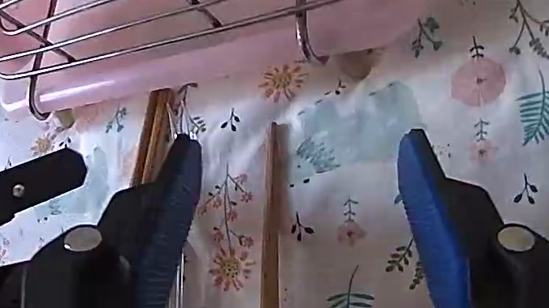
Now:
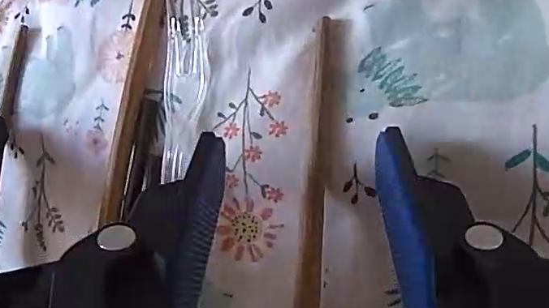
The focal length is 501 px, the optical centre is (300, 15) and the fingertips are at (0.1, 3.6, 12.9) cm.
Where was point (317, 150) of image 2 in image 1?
[271, 207]
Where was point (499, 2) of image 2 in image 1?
[387, 97]
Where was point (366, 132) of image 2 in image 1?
[303, 192]
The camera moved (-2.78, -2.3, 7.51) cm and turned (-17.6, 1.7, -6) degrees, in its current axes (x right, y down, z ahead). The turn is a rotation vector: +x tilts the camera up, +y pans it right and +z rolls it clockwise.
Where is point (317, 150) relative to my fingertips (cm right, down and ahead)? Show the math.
Same point in image 1: (271, 207)
Lens distortion: too large to triangulate
Depth: about 13.8 cm
Right of the camera = (x - centre x) * depth / focal length = (317 - 300) * 13.8 / 501 = 0.5 cm
Down from the camera = (y - centre y) * depth / focal length = (150 - 15) * 13.8 / 501 = 3.7 cm
Offset = (right, down, depth) - fingertips = (0.5, 3.7, 13.8) - (0.1, 3.6, 12.9) = (0.4, 0.1, 0.9) cm
Between the fingers? maybe
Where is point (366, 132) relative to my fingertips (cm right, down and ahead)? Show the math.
Same point in image 1: (303, 192)
Lens distortion: too large to triangulate
Depth: about 13.6 cm
Right of the camera = (x - centre x) * depth / focal length = (366 - 300) * 13.6 / 501 = 1.8 cm
Down from the camera = (y - centre y) * depth / focal length = (132 - 15) * 13.6 / 501 = 3.2 cm
Offset = (right, down, depth) - fingertips = (1.8, 3.2, 13.6) - (0.1, 3.6, 12.9) = (1.7, -0.4, 0.7) cm
Between the fingers? maybe
